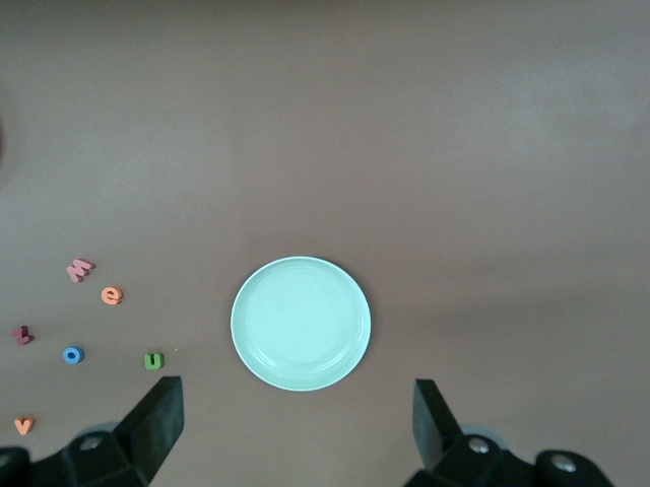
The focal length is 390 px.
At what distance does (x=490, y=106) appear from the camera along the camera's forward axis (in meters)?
0.540

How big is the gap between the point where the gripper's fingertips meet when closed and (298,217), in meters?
0.408

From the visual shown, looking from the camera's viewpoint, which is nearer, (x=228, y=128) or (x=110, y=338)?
(x=228, y=128)

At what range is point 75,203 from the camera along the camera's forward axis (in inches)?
21.88

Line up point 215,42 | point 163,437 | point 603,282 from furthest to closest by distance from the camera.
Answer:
point 603,282 > point 215,42 > point 163,437

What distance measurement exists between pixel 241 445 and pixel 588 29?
780 mm

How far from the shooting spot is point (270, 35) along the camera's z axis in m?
0.527

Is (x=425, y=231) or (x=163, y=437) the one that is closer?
(x=163, y=437)

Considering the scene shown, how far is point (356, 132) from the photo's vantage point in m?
0.544

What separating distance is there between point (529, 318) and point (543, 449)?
0.704ft

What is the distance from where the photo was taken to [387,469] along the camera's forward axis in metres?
0.609

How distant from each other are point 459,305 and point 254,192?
34.0cm

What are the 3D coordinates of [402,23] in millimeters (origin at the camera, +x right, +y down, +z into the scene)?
(101, -299, 526)

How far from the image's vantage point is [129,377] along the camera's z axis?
1.934 feet

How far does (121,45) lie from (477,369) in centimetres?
68.6

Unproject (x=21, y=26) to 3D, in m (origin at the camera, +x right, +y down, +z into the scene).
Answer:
(-0.411, -0.294, 0.525)

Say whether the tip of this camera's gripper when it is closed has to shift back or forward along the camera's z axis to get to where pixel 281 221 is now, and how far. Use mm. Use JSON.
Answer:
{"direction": "forward", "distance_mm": 396}

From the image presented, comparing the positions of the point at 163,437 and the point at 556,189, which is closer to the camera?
the point at 163,437

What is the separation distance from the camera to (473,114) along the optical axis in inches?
21.32

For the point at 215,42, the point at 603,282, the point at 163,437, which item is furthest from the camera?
the point at 603,282

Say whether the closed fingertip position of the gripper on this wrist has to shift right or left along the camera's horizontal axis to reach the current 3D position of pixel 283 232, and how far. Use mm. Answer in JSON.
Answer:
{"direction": "left", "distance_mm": 51}

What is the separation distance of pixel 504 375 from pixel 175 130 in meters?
0.599

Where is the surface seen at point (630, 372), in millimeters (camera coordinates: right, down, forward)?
(458, 194, 589)

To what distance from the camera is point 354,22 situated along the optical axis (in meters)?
0.526

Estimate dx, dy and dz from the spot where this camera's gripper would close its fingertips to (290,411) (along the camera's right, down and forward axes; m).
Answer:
(-0.045, 0.194, 0.433)

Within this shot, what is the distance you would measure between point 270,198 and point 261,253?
0.079 metres

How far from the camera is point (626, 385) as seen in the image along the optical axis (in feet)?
1.939
